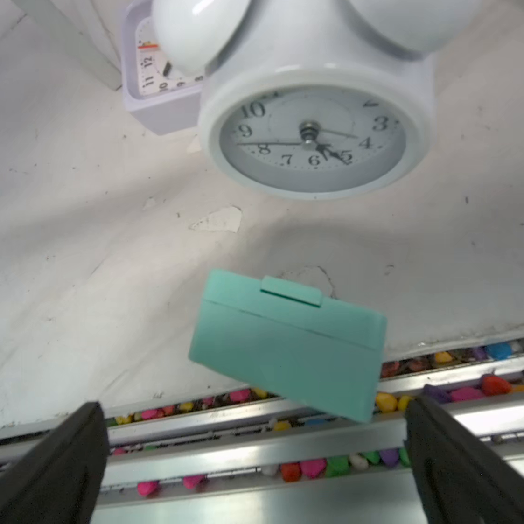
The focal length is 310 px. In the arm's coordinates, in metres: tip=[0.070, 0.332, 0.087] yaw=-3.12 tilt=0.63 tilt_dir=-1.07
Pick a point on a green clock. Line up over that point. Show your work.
Green clock: pixel (288, 347)
Where the gripper would land: (269, 398)
Error right in the picture ≈ 0.007 m
Error up in the picture ≈ 0.016 m
Picture right, in the arm's axes = (cos(yaw), sin(yaw)) = (cos(-3.12), sin(-3.12)) = (-1.000, -0.022)
Picture up, in the arm's axes = (-sin(yaw), cos(yaw)) = (0.022, -1.000)
Move = error right · picture right + error up · picture up = 0.007 · (-1.000, -0.022) + 0.016 · (0.022, -1.000) = (-0.007, -0.016) m
Goal = tip + move = (0.070, 0.332) + (-0.007, -0.016) = (0.063, 0.316) m
Distance to move = √((-0.007)² + (-0.016)²) = 0.017 m
Lined up before the move (within 0.02 m)? 0.017 < 0.02, so yes
